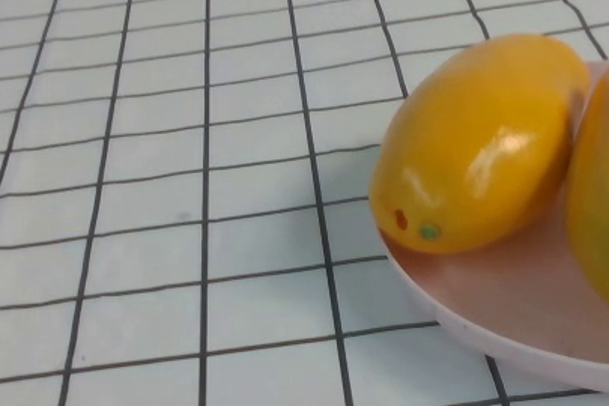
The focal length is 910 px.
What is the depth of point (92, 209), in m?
0.400
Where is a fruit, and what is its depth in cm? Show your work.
Location: (475, 151)
Edge pixels: (394, 118), (566, 168)
Size in pixels = √((566 − 394)² + (168 − 118)²) = 179 px
True size ≈ 6.1 cm
Distance = focal length × true size ÷ size in pixels = 910 × 6.1 ÷ 179 = 31.0 cm
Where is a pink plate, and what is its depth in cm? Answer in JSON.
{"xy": [516, 301], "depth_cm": 31.6}
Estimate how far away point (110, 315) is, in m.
0.344
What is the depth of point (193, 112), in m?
0.451
